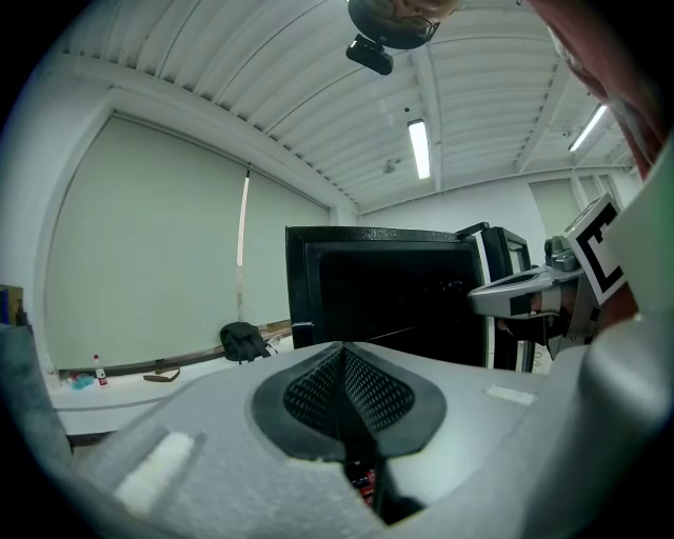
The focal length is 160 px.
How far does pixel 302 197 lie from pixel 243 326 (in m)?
2.18

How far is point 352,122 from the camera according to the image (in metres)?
1.61

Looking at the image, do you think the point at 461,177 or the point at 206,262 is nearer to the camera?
the point at 206,262

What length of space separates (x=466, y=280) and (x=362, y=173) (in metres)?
2.94

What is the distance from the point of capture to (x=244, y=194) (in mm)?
1654

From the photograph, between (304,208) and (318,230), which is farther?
(304,208)

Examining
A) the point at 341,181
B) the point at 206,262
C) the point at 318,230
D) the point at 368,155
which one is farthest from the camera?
the point at 341,181

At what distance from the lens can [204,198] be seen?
125.0cm

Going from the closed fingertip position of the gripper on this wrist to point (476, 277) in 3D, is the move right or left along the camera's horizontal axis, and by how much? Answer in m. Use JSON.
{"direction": "right", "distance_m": 0.271}

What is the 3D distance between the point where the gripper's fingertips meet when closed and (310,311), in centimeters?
4.9

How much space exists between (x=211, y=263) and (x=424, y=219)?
365.8cm

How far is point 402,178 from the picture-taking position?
2804 mm

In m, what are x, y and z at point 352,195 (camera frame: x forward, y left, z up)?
(3.377, -0.282, 1.595)

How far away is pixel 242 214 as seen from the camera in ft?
5.36

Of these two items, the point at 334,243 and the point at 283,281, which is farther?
the point at 283,281

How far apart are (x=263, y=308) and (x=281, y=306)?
0.27 m

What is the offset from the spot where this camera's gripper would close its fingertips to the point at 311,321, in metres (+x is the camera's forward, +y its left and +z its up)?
(0.033, 0.035, 0.002)

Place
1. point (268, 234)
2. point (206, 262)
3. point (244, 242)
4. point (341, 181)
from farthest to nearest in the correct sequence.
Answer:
point (341, 181) > point (268, 234) > point (244, 242) > point (206, 262)

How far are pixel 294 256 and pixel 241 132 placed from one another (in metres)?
2.20

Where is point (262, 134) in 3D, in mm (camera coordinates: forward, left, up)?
(1550, 973, 1677)

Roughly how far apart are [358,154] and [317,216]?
129.4 centimetres

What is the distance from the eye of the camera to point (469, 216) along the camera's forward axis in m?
2.57

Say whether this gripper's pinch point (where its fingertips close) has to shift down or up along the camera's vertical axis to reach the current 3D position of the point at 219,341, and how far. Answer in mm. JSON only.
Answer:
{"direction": "down", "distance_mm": 699}

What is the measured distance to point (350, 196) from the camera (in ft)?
11.13

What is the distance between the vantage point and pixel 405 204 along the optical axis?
328.9cm

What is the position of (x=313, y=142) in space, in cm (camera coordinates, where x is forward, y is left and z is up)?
(188.8, 37.0, 174.3)

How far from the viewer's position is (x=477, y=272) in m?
0.26
